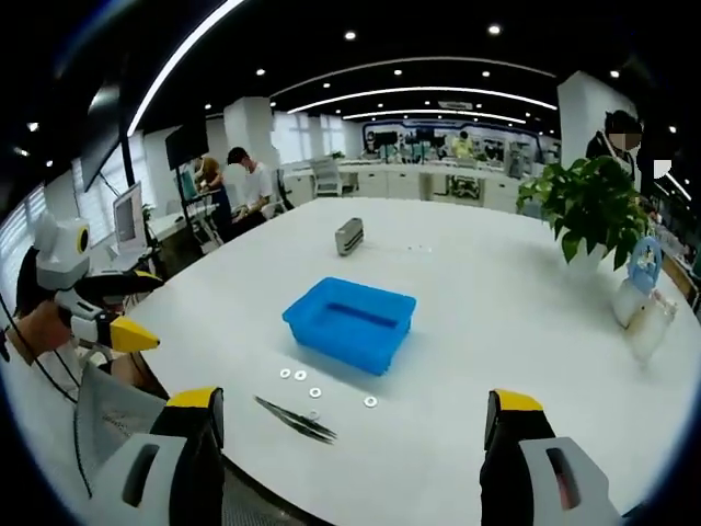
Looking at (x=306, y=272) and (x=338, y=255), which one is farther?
(x=338, y=255)

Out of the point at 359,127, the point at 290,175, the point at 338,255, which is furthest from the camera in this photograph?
the point at 359,127

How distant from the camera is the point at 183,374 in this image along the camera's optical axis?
301 millimetres

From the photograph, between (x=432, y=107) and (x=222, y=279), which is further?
(x=432, y=107)

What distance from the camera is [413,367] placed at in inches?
11.51

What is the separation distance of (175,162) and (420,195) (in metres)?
2.567

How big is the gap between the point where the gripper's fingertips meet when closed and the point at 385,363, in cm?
15.7

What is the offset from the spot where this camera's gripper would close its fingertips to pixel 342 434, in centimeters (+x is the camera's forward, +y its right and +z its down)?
(9.7, -1.7, 11.6)

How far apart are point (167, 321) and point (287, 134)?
567.5 centimetres

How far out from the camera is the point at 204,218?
189.1cm

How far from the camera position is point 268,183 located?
77.95 inches

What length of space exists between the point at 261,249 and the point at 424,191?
2.503m

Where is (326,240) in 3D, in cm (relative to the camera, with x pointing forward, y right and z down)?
(70.6, -8.2, -11.9)

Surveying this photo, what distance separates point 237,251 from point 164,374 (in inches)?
20.83

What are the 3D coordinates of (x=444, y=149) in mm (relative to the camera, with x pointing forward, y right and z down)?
(4423, 2078, -2971)

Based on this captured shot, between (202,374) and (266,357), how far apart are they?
125 millimetres

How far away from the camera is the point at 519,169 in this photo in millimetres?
2173

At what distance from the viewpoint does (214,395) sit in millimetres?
86

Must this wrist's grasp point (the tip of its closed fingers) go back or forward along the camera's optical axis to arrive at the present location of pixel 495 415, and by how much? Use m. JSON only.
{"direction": "back", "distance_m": 0.053}

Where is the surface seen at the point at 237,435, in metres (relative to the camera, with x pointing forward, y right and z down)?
(0.217, -0.148, 0.198)

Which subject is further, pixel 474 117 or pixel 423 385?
pixel 474 117

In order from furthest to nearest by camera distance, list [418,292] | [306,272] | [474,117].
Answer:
1. [474,117]
2. [306,272]
3. [418,292]

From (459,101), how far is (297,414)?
599.8 cm

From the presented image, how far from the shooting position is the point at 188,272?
66.9 centimetres

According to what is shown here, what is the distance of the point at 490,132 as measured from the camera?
13.191ft

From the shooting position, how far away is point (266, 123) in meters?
3.218

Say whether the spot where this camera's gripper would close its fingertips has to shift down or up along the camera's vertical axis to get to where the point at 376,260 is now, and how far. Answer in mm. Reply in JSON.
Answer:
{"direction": "up", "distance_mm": 108}
